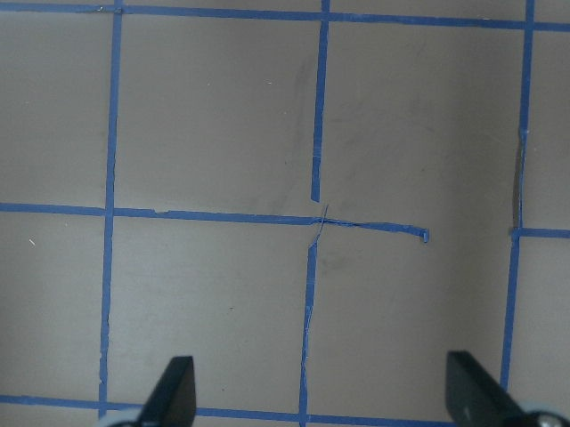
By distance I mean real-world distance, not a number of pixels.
[request] Distance from point (486,309) to point (513,67)?
[reply] 11.1 inches.
[request] I'd like the distance from the camera to point (449,70).
[reply] 18.6 inches.
[request] Find the distance between point (486,309) and the camera.
[reply] 19.2 inches.
[request] Distance of point (513,67) from the lens?
[reply] 18.5 inches.
[request] Could you work out the distance between point (428,151) and point (449,70)?
[reply] 3.7 inches.
[request] Need depth of point (428,151) from the camera.
[reply] 18.8 inches.
